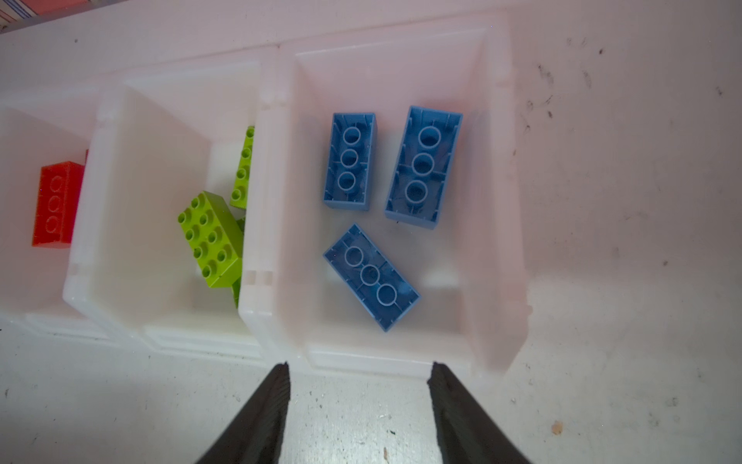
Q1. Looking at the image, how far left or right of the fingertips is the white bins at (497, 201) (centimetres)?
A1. 6.3 cm to the right

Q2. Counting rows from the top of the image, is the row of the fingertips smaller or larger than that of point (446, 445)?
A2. smaller

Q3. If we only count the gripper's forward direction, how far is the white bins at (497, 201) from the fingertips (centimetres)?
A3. 4.4 cm

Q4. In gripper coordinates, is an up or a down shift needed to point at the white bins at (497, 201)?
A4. up

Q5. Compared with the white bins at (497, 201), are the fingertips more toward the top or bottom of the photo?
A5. bottom

